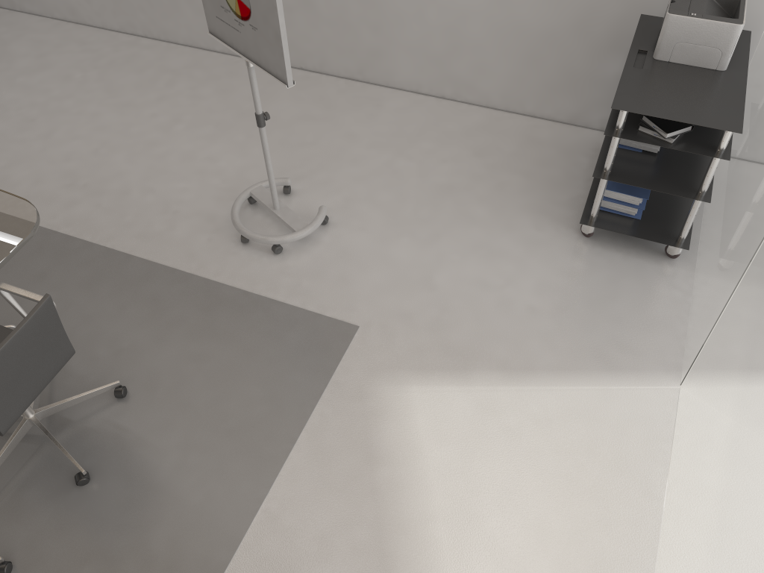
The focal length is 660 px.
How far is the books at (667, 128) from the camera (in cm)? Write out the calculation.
Opposite edges: (641, 119), (691, 129)
Physical size: about 24.0 cm
Apparent size = sqrt((691 - 641)^2 + (129 - 119)^2) = 51 px
Depth = focal length * physical size / apparent size = 660 * 24.0 / 51 = 310.6 cm
